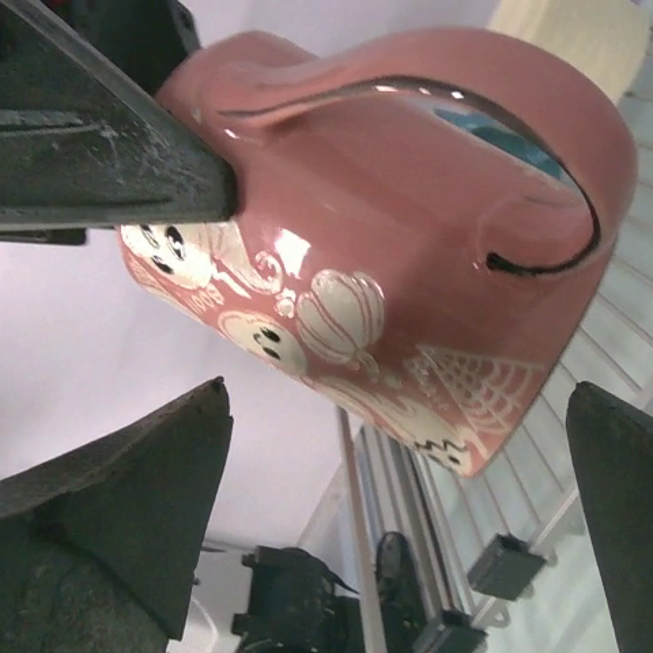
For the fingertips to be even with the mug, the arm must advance 0.013 meters.
